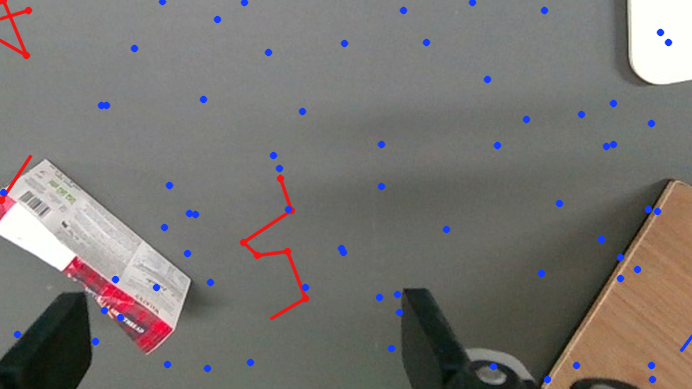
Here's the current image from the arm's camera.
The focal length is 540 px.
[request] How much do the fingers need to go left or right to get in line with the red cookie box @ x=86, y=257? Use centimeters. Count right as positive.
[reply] -17
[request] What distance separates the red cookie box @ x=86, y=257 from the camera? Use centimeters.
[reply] 52
